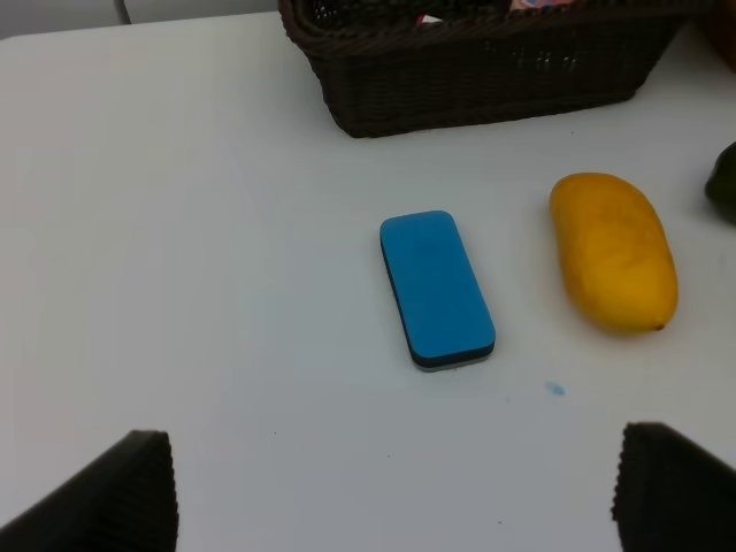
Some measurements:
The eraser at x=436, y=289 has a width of 2.0 inches.
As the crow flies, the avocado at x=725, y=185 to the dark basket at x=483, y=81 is 6.7 inches.
